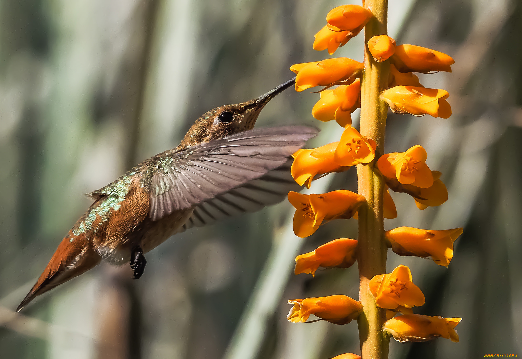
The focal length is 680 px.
[request] For this image, determine the depth of the point at (489, 50). (Unit: millimeters) Leave out the unit.
[reply] 215
[request] How much extra depth does the hummingbird at (181, 190) have over the orange flower bud at (423, 242) (millimeters)? Leave out the unit.
[reply] 45
[request] How much deeper does the point at (435, 213) sit in the image than the point at (353, 255) (millimeters)? Leave out the unit.
[reply] 76
[request] distance camera the point at (63, 63)
(Unit: millimeters) Leave out the unit.
[reply] 240
